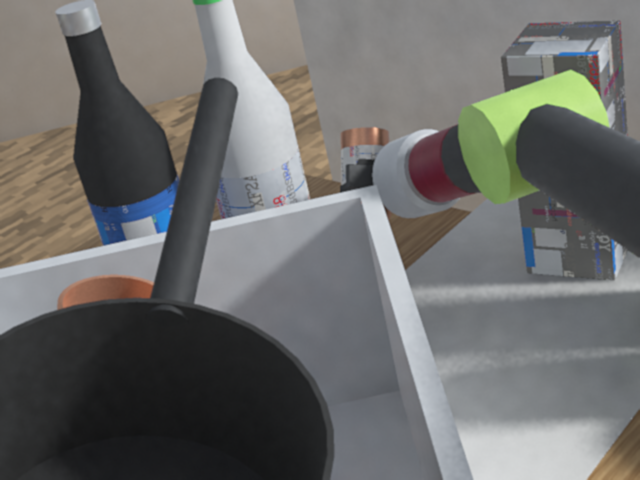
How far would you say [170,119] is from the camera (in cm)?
315.5

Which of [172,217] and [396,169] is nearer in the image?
[172,217]

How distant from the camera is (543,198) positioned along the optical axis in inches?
33.80

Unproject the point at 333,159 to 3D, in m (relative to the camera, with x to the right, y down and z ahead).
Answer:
(0.018, -0.107, 1.396)

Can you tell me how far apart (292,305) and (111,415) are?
23.3 centimetres

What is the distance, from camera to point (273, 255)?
2.398 ft

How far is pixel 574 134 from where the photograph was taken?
1.990ft

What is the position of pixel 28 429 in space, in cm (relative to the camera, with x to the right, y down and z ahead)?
(-14.2, 9.2, 51.4)

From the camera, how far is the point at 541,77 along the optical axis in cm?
80.3

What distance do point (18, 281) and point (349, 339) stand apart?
237mm

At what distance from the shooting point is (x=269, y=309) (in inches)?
29.58

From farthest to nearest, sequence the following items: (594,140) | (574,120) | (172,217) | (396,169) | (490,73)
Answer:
(490,73) > (396,169) > (574,120) > (594,140) > (172,217)

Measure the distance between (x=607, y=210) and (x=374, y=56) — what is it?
743 millimetres

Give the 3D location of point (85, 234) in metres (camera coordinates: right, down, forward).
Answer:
(-0.576, -0.014, 2.590)

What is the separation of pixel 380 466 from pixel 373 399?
2.94 inches

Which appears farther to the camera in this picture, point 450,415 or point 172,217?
point 172,217

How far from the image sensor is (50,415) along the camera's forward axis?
20.48 inches

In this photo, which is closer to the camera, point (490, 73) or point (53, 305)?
point (53, 305)

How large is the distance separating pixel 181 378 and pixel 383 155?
1.134ft

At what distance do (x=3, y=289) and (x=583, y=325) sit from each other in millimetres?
437

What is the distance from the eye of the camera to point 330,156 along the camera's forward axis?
1.398 m

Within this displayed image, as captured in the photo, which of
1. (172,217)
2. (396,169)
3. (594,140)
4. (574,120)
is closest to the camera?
(172,217)

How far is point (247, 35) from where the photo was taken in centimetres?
325.5
